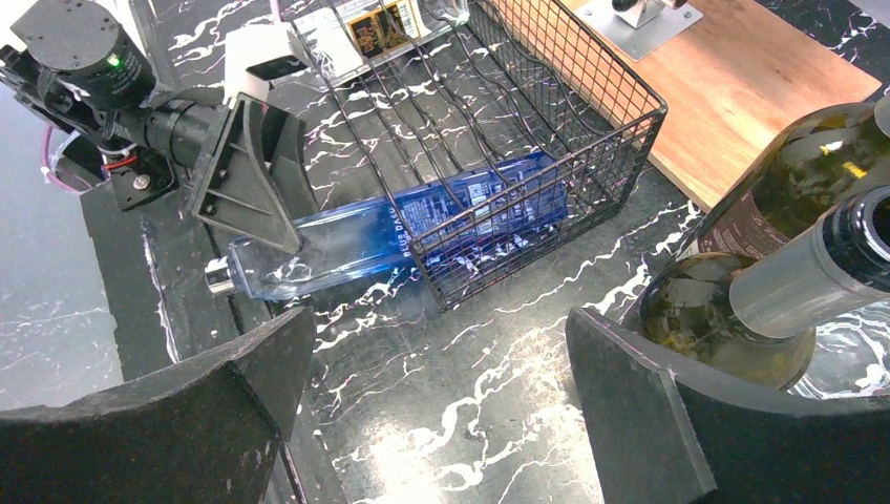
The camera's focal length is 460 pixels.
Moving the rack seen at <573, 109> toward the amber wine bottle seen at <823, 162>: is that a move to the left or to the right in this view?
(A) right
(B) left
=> A
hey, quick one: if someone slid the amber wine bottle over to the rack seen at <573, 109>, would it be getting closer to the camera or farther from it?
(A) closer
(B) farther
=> B
